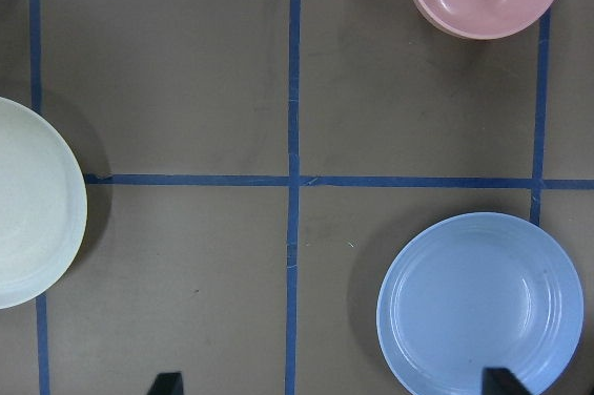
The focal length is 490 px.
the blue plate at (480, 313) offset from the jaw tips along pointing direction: 320 millimeters
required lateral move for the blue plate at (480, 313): right
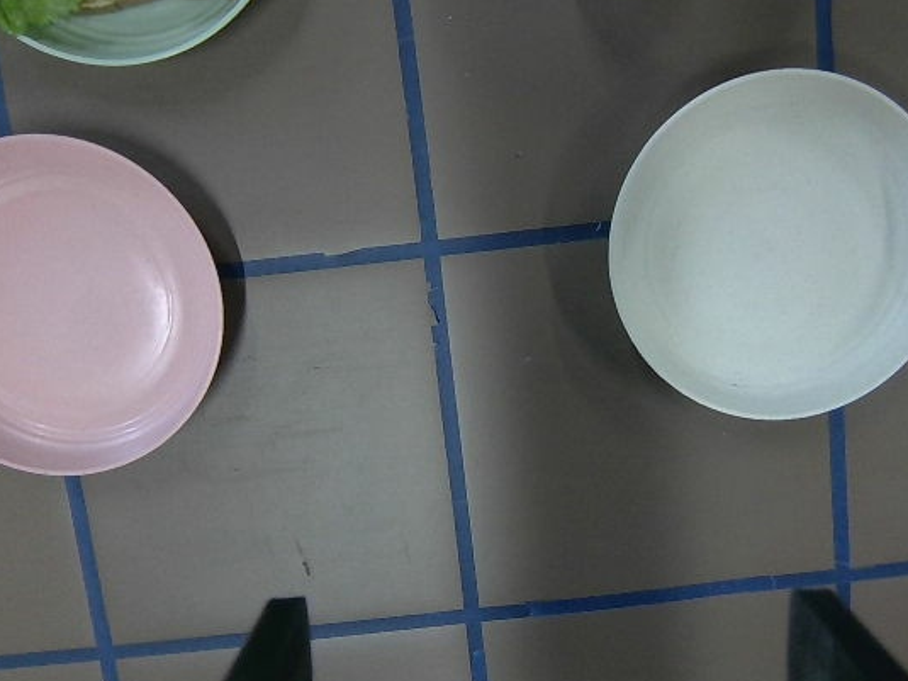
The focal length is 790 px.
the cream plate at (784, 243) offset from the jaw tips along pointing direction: 325 millimeters
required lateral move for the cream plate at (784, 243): right
